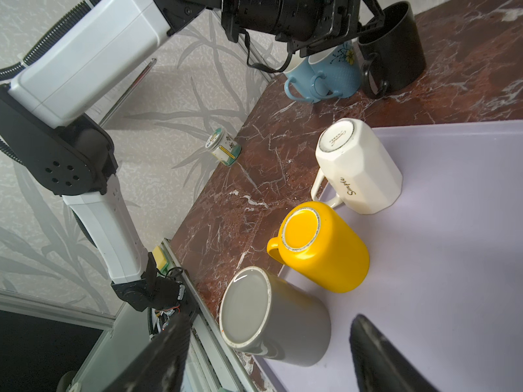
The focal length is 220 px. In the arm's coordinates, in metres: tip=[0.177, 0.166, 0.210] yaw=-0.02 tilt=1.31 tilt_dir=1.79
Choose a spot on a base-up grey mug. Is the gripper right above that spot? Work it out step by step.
Base-up grey mug: at (275, 323)
Where the gripper would land: (405, 373)
Offset right in the picture ≈ -0.074 m
Offset up in the picture ≈ 0.035 m
Picture right, in the arm's axes = (cos(yaw), sin(yaw)) = (cos(-0.02), sin(-0.02)) = (1.000, -0.020)
Picture up, in the arm's axes = (-sin(yaw), cos(yaw)) = (0.020, 1.000)
Move = offset right × picture right + offset up × picture up = -0.074 × (1.000, -0.020) + 0.035 × (0.020, 1.000) = (-0.073, 0.036) m
Goal = tip + move = (0.177, 0.166) + (-0.073, 0.036) = (0.104, 0.202) m
Distance to move = √((-0.073)² + 0.036²) = 0.081 m
Lined up (within 0.02 m)? 0.081 ≥ 0.02, so no
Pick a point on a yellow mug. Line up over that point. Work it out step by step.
Yellow mug: at (317, 245)
Where the gripper would land: (405, 373)
Offset right in the picture ≈ -0.020 m
Offset up in the picture ≈ 0.093 m
Picture right, in the arm's axes = (cos(yaw), sin(yaw)) = (cos(-0.02), sin(-0.02)) = (1.000, -0.020)
Picture up, in the arm's axes = (-sin(yaw), cos(yaw)) = (0.020, 1.000)
Move = offset right × picture right + offset up × picture up = -0.020 × (1.000, -0.020) + 0.093 × (0.020, 1.000) = (-0.018, 0.093) m
Goal = tip + move = (0.177, 0.166) + (-0.018, 0.093) = (0.159, 0.259) m
Distance to move = √((-0.018)² + 0.093²) = 0.095 m
Lined up before the move (within 0.02 m)? 0.095 ≥ 0.02, so no
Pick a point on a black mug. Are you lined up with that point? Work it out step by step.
Black mug: at (391, 48)
Where the gripper would land: (405, 373)
Offset right in the picture ≈ 0.152 m, after correcting for the viewing angle (in raw pixels, the point is left of the landing spot)
Offset up in the picture ≈ 0.363 m
Picture right, in the arm's axes = (cos(yaw), sin(yaw)) = (cos(-0.02), sin(-0.02)) = (1.000, -0.020)
Picture up, in the arm's axes = (-sin(yaw), cos(yaw)) = (0.020, 1.000)
Move = offset right × picture right + offset up × picture up = 0.152 × (1.000, -0.020) + 0.363 × (0.020, 1.000) = (0.159, 0.360) m
Goal = tip + move = (0.177, 0.166) + (0.159, 0.360) = (0.336, 0.526) m
Distance to move = √(0.159² + 0.360²) = 0.394 m
Lined up (within 0.02 m)? 0.394 ≥ 0.02, so no
